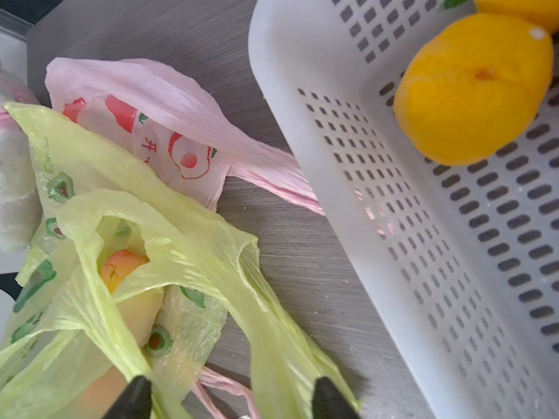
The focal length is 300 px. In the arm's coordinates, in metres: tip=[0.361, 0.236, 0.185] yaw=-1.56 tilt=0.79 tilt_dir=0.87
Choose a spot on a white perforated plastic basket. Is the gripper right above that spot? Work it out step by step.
White perforated plastic basket: pixel (513, 257)
Going straight down, the gripper lands at: (263, 376)
Offset right in the picture ≈ 0.078 m
Offset up in the picture ≈ 0.034 m
Picture right, in the arm's axes = (cos(yaw), sin(yaw)) = (cos(-1.56), sin(-1.56)) = (0.011, -1.000)
Picture up, in the arm's axes = (-sin(yaw), cos(yaw)) = (1.000, 0.011)
Move = offset right × picture right + offset up × picture up = 0.078 × (0.011, -1.000) + 0.034 × (1.000, 0.011) = (0.035, -0.078) m
New position = tip + move = (0.361, 0.236) + (0.035, -0.078) = (0.396, 0.158) m
Length of the move = √(0.035² + (-0.078)²) = 0.085 m
Lined up (within 0.02 m)? 0.085 ≥ 0.02, so no
